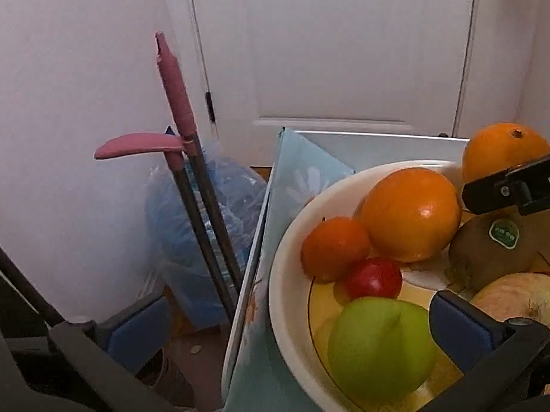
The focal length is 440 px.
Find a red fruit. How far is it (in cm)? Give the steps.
Pixel: (374, 277)
Endpoints: (343, 279), (402, 277)
Size in pixels = √((402 − 343)² + (279 − 277)²) = 59 px
Physical size ≈ 3.3 cm
Depth = focal length × physical size / size in pixels = 440 × 3.3 / 59 = 24.6 cm
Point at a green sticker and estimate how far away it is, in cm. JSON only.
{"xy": [505, 234], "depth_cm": 23.4}
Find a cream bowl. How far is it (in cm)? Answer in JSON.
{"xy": [288, 256], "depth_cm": 24.6}
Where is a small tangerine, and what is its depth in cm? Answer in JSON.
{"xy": [335, 247], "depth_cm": 24.2}
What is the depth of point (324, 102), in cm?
131.0
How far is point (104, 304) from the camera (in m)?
0.889
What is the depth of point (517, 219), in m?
0.242
